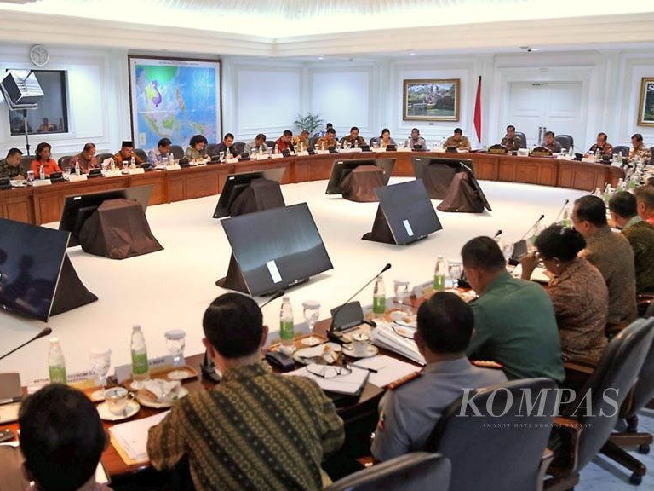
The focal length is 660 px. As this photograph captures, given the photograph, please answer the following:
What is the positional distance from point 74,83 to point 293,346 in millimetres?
10412

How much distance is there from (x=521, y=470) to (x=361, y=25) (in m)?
12.9

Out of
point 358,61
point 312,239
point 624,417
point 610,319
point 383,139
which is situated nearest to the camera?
point 624,417

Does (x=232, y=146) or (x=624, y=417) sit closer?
(x=624, y=417)

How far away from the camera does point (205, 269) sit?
21.9 ft

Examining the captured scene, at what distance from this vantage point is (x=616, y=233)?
377 cm

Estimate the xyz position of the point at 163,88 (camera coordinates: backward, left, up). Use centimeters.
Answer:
(-1367, 338, 324)

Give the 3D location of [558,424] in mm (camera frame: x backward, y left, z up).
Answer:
(-2533, -880, -682)

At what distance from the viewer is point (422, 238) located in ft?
26.3

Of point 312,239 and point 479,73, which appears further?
point 479,73

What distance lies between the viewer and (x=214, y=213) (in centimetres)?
919

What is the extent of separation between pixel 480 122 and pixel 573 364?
42.2ft

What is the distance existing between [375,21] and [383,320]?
1132 cm

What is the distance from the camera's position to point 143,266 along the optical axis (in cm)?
682

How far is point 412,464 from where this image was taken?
5.00 feet

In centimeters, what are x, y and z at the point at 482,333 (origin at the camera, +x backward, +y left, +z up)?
(-269, -63, -36)

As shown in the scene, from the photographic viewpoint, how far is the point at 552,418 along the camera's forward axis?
2.09 metres

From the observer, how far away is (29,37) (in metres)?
10.1

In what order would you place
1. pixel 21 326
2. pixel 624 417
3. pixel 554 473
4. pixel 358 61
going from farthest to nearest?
pixel 358 61 > pixel 21 326 > pixel 624 417 > pixel 554 473

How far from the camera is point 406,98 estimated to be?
1642cm

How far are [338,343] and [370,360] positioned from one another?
25 cm

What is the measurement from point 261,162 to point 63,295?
253 inches

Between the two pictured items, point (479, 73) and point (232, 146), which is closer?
point (232, 146)
